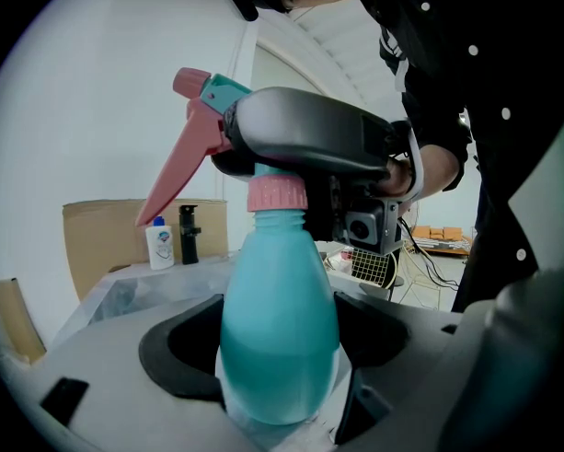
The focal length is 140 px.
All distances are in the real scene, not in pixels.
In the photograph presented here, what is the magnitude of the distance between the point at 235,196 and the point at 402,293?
1.825 meters

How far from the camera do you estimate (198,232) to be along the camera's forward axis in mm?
292

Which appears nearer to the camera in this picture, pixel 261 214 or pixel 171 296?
pixel 261 214

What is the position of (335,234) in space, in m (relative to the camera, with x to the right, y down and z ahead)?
(0.056, 0.009, 0.140)

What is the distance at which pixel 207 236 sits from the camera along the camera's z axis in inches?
19.42

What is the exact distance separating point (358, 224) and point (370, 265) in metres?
1.176

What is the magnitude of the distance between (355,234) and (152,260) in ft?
1.516

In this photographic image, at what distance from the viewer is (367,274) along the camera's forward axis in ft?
3.378

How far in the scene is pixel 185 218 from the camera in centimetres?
34.9

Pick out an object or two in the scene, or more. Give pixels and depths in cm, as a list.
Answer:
- teal spray bottle (280, 332): 3.9 cm

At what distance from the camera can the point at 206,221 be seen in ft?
1.602

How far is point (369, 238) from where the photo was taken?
122 millimetres

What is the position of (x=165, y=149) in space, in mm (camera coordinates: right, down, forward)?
(-421, -276, 374)

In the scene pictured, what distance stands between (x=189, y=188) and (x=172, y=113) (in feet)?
1.029

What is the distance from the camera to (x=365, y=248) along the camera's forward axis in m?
0.130

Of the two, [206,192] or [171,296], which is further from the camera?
[206,192]

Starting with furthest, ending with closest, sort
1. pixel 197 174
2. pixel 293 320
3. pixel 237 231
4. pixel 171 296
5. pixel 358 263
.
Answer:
1. pixel 358 263
2. pixel 237 231
3. pixel 197 174
4. pixel 171 296
5. pixel 293 320

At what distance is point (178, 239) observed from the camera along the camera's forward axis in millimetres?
417
